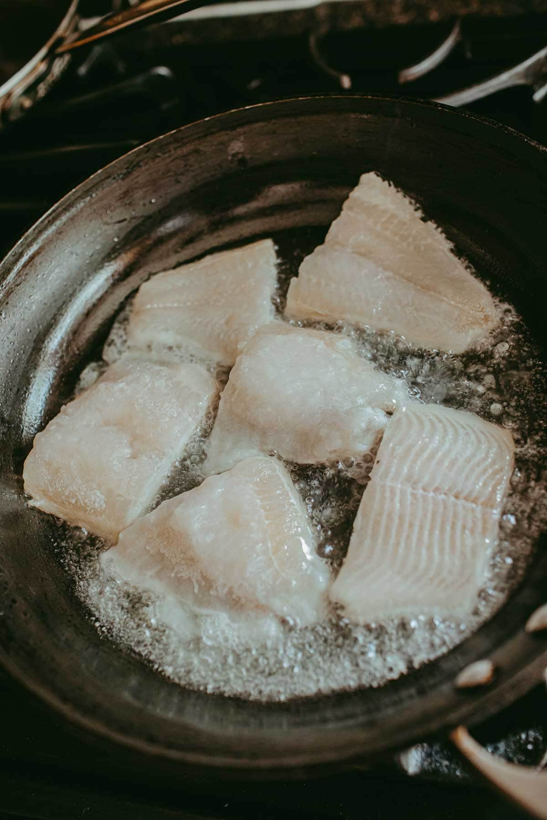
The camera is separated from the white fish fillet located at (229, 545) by 38.8 cm.
